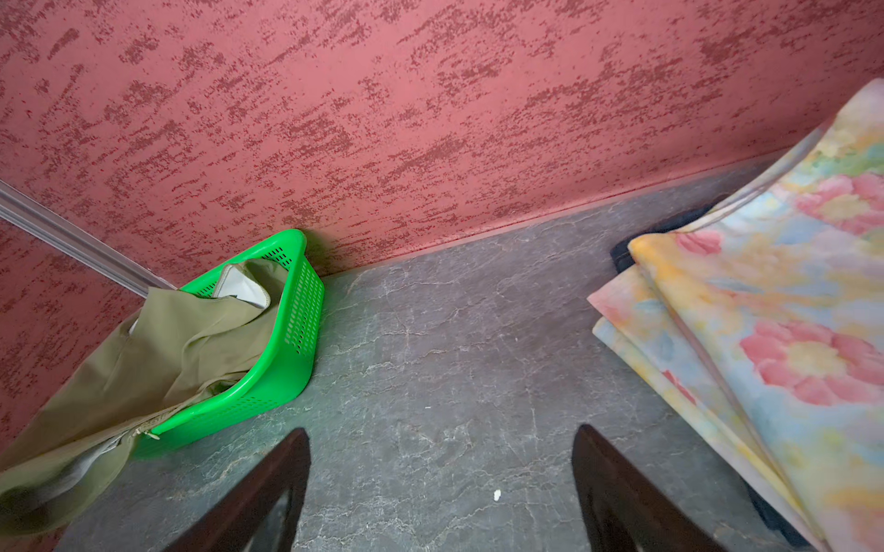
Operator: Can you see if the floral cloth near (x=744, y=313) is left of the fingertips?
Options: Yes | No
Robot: No
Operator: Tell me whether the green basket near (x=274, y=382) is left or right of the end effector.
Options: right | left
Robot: left
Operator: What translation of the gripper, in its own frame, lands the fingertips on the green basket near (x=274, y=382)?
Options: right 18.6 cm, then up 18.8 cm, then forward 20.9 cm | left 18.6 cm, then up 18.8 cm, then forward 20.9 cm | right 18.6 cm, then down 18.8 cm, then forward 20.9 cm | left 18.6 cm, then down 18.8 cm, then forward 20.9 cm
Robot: left 18.6 cm, then down 18.8 cm, then forward 20.9 cm
